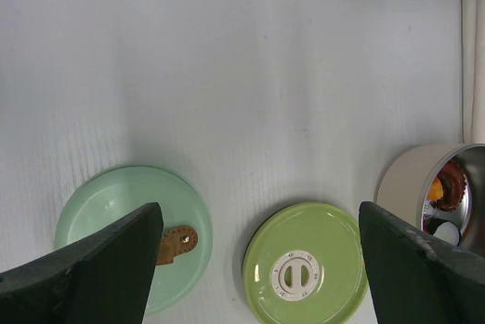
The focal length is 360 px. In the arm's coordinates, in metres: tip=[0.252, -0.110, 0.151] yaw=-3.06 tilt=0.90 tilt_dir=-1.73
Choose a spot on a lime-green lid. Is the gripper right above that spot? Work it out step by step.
Lime-green lid: pixel (305, 272)
Going straight down, the gripper lands at: (208, 185)
Gap right in the picture ≈ 0.078 m
Gap up in the picture ≈ -0.075 m
Picture right, in the arm's axes = (cos(yaw), sin(yaw)) = (cos(-3.06), sin(-3.06)) = (-0.997, -0.082)
Picture up, in the arm's axes = (-sin(yaw), cos(yaw)) = (0.082, -0.997)
Move = gap right * picture right + gap up * picture up = 0.078 * (-0.997, -0.082) + (-0.075) * (0.082, -0.997) = (-0.084, 0.068) m
Goal = tip + move = (0.252, -0.110) + (-0.084, 0.068) = (0.168, -0.042) m
Distance to move = sqrt((-0.084)^2 + 0.068^2) = 0.108 m
Lined up (within 0.02 m)? 0.108 >= 0.02, so no
